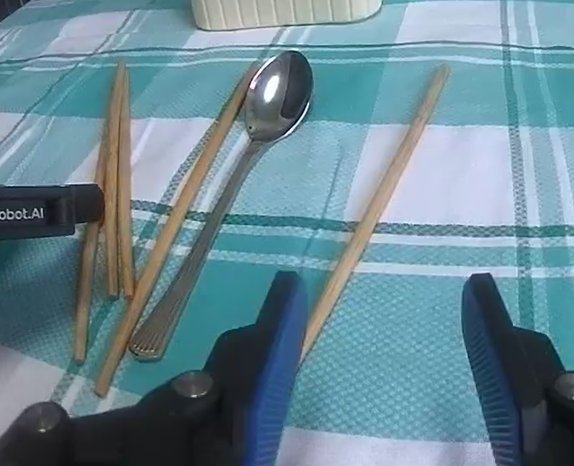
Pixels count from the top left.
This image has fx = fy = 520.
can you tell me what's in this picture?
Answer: a metal spoon and several thin wooden sticks lie on a teal and white checked cloth, with dark gripper parts in front and part of a pale container at the top.
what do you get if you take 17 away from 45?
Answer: 45 minus 17 is 28.
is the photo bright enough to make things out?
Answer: yes, it's well lit
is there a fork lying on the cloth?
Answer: no, there's no fork
I want to know how far the lone chopstick located at (391,188) is from point (236,27). [centimeters] Number only.
Answer: 23.9
